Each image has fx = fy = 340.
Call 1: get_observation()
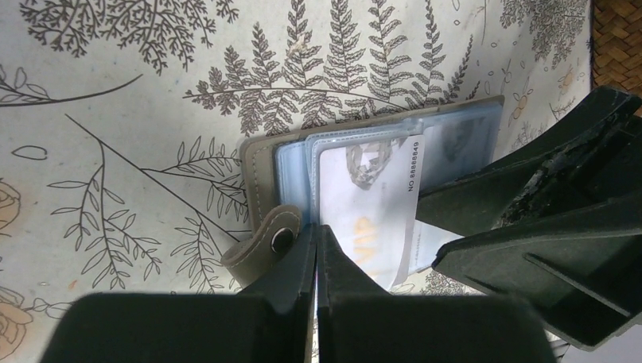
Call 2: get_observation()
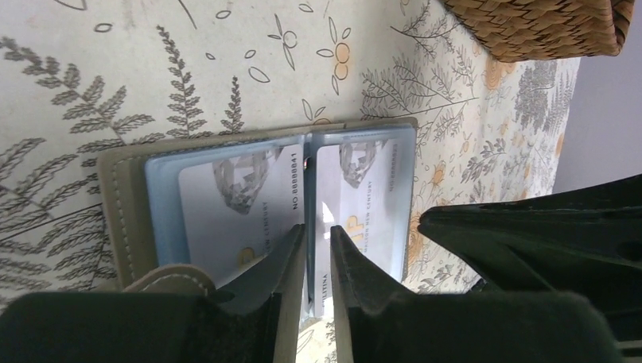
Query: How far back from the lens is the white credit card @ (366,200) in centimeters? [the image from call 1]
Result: 15.6
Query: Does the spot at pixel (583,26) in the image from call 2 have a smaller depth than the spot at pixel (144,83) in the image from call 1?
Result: Nope.
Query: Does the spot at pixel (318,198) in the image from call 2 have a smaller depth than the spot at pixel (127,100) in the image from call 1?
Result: Nope.
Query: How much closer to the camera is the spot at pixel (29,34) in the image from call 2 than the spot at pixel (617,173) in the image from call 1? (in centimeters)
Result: 8.0
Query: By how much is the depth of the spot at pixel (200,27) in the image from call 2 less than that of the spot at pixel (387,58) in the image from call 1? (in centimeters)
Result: 3.9
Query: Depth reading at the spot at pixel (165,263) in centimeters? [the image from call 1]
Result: 12.4
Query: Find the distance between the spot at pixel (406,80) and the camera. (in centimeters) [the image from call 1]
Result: 15.9
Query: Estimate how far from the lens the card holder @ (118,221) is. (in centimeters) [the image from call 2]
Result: 10.3
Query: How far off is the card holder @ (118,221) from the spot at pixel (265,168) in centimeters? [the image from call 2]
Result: 5.1
